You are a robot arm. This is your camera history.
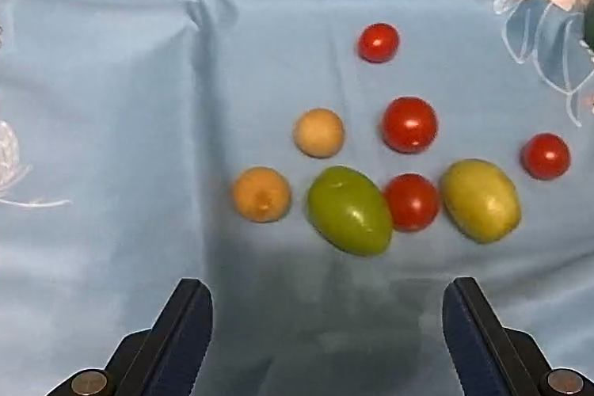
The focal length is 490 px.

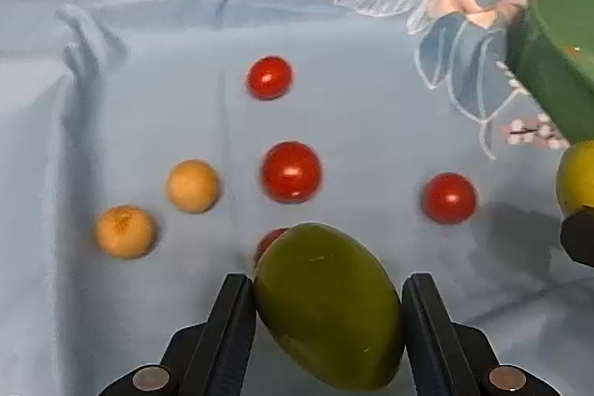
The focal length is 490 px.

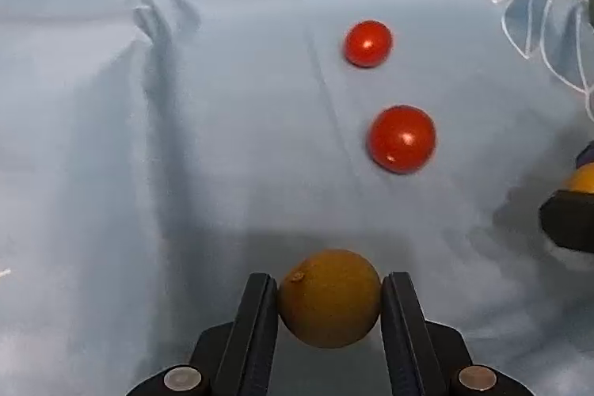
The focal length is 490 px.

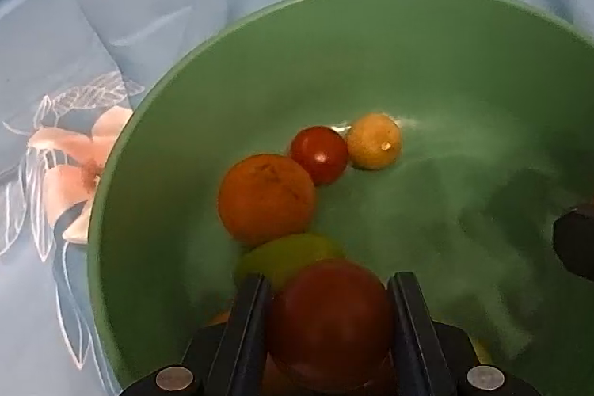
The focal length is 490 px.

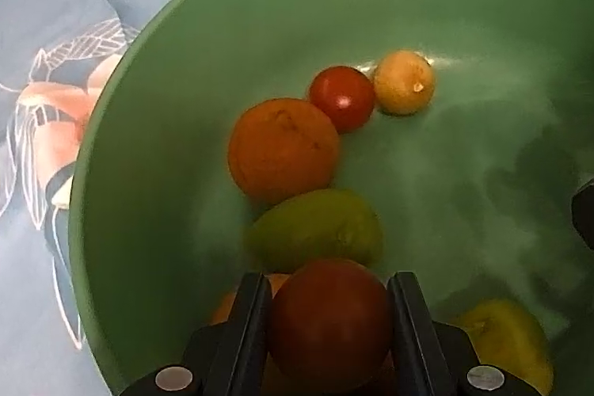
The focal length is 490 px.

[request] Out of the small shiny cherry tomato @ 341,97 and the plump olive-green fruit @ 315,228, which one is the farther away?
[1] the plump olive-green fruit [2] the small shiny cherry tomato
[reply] 2
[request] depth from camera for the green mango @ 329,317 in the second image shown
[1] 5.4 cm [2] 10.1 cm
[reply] 2
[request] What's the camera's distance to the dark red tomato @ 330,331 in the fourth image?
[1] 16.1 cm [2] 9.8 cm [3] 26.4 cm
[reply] 2
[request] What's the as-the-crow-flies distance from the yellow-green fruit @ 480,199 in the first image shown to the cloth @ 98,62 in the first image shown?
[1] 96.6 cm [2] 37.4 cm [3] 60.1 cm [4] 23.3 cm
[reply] 4
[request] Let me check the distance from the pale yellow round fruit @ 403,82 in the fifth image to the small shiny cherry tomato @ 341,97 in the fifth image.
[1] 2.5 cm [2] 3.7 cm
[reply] 1
